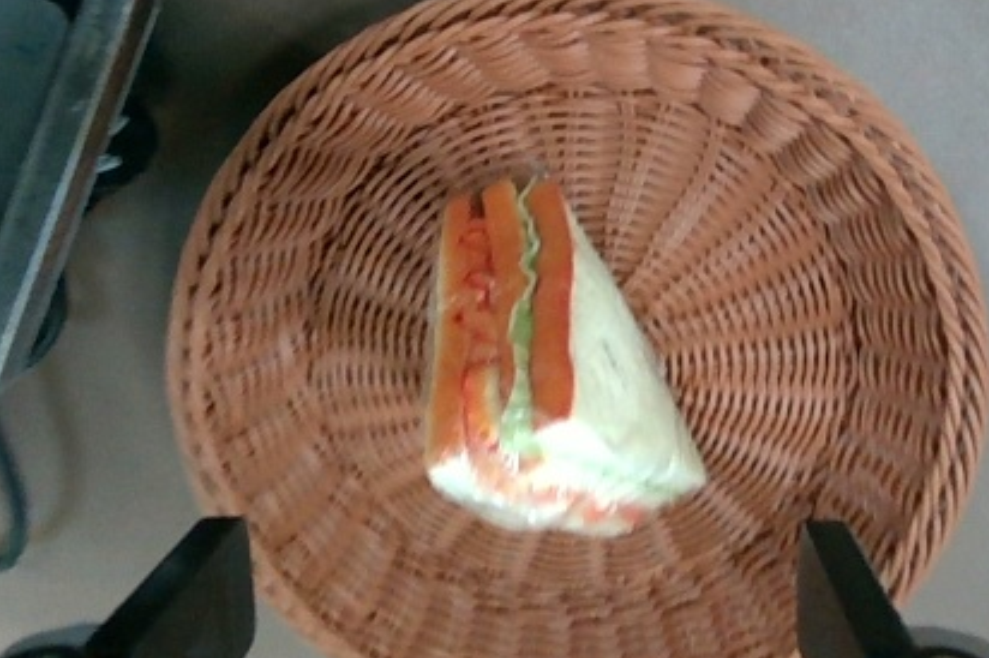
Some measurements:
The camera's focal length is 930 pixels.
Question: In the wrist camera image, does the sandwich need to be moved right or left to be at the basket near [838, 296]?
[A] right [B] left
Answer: A

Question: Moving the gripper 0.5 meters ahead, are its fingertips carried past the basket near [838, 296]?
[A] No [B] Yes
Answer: B

